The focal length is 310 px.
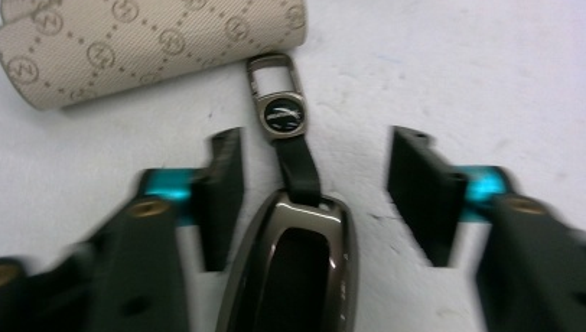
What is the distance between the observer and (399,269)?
115 millimetres

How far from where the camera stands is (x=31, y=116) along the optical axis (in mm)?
124

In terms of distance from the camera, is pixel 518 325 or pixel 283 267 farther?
pixel 283 267

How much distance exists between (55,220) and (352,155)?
114 mm

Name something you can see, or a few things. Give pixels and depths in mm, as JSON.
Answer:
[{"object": "key fob", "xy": [296, 270], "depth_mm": 94}, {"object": "pouch", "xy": [145, 46], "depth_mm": 111}]

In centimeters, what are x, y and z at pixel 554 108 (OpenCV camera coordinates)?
(12.0, -2.6, 14.4)

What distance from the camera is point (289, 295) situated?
0.302 ft

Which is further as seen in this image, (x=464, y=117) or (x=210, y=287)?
(x=464, y=117)

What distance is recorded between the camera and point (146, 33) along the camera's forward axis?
4.34 inches

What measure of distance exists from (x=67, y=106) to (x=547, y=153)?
20.4 centimetres

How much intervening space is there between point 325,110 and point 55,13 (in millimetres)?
102

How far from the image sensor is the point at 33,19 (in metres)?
0.102

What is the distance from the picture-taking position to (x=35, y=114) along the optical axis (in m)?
0.125

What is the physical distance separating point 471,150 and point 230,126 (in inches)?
4.03

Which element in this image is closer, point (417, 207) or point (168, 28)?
point (417, 207)

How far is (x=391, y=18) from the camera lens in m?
0.156

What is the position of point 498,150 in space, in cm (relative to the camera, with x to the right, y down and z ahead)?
(8.8, -0.7, 13.4)

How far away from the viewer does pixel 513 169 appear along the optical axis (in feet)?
0.433
